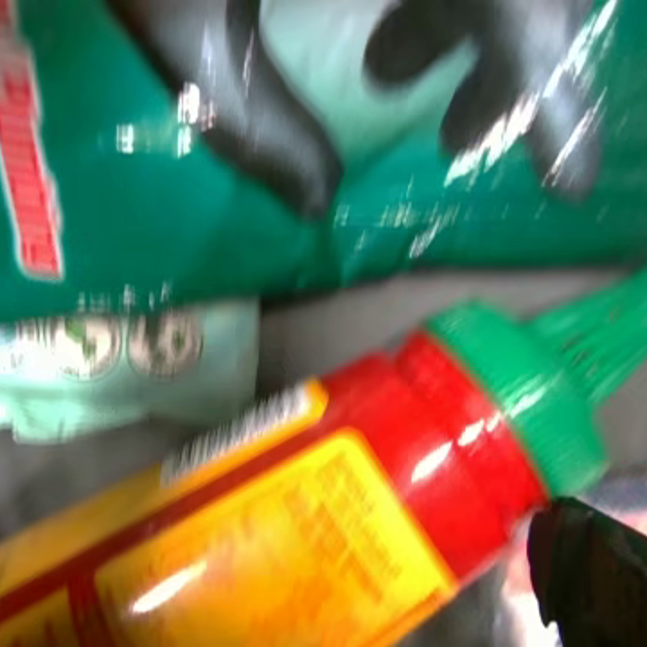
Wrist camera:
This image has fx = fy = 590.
**Question:** Suppose the green lid near (554, 362) gets nudged to the right in the picture; would it end up more centred?
**Answer:** No.

**Question:** To approach the green lid near (554, 362), should a gripper at the image's centre head left or right in the picture?
**Answer:** Right.

